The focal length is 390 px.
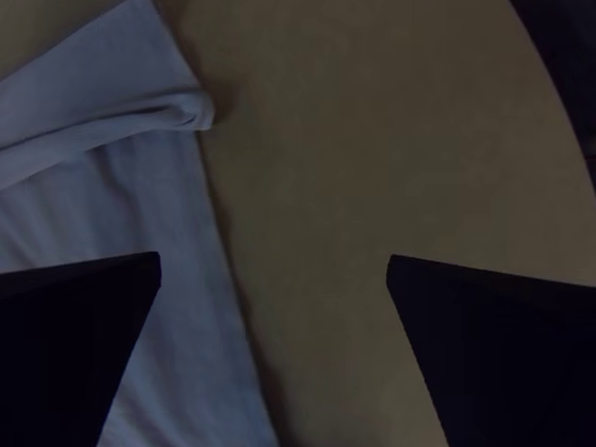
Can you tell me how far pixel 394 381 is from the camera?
0.253 m

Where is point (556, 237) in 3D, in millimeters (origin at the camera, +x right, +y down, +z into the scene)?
(209, 19, 265)

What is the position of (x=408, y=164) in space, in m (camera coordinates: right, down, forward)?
(0.079, -0.040, 0.267)

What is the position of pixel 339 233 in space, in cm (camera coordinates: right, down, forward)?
(2.8, 0.7, 26.2)

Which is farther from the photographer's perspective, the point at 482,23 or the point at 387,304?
the point at 482,23

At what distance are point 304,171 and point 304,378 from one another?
14.4 centimetres

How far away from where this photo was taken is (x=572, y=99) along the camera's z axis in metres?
1.189

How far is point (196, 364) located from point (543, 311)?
0.237 metres

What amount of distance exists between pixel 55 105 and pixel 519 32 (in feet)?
1.355

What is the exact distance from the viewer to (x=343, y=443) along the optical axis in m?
0.248

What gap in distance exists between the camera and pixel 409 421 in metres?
0.250

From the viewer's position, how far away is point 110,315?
8.2cm

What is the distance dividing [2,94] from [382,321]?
0.370 m

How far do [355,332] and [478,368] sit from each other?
0.622 ft

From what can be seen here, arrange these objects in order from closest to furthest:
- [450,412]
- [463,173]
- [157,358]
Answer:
[450,412], [157,358], [463,173]

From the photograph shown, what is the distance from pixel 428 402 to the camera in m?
0.252

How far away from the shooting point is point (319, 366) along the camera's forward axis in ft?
0.830

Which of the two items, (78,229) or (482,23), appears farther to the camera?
(482,23)

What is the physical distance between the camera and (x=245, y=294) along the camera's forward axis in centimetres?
25.6

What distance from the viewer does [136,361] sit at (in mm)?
246

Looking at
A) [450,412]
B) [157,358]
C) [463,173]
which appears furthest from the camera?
[463,173]

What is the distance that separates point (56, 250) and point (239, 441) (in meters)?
0.194

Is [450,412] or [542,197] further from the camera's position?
[542,197]
